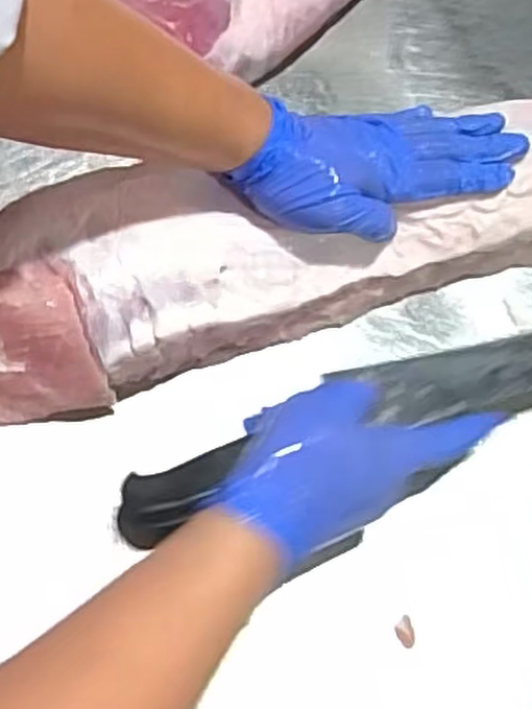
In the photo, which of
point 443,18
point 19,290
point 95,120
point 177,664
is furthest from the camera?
point 443,18

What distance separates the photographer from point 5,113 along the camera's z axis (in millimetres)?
340

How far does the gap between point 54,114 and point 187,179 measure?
12.4 centimetres

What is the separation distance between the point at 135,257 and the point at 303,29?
0.818ft

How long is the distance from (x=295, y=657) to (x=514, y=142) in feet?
1.084

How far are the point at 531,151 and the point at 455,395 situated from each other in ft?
0.545

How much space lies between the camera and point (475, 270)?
1.719 feet

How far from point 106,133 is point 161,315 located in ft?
0.345

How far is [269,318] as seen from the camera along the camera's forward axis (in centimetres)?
46.6

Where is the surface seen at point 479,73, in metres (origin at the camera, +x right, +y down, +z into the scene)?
(0.161, -0.213, 0.599)

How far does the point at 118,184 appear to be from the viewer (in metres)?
0.457

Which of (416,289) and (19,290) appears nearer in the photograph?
(19,290)

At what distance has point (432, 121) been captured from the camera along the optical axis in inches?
19.34

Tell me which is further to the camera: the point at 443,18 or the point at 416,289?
the point at 443,18

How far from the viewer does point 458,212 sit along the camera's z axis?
1.593 ft

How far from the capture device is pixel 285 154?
426 mm

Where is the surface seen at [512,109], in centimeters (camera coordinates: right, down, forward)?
(16.1, -16.1, 52.1)

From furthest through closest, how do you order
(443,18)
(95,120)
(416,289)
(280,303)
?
(443,18) → (416,289) → (280,303) → (95,120)

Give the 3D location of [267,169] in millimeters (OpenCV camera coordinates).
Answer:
(1, -101, 427)

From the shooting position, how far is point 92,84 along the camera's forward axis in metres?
0.341

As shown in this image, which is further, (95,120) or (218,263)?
(218,263)

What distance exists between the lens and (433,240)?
0.486 m

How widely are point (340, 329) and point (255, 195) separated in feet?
0.357
